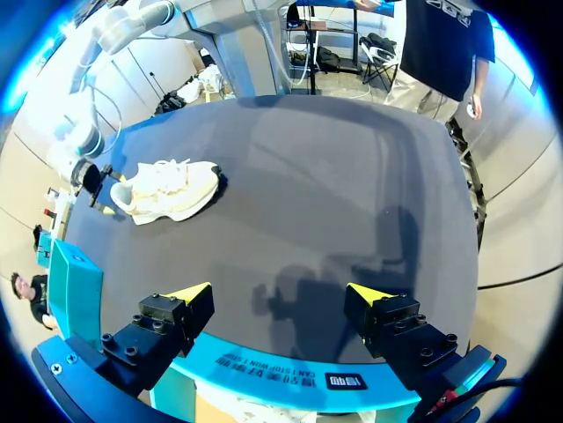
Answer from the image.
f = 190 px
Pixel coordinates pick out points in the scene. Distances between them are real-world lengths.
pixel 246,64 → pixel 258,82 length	12 cm
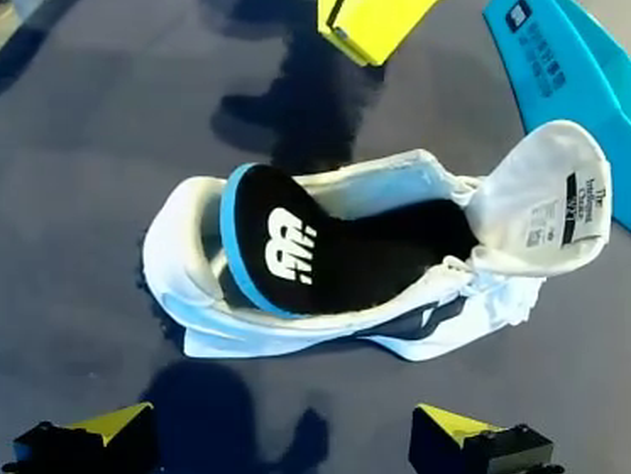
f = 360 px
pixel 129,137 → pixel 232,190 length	20 cm
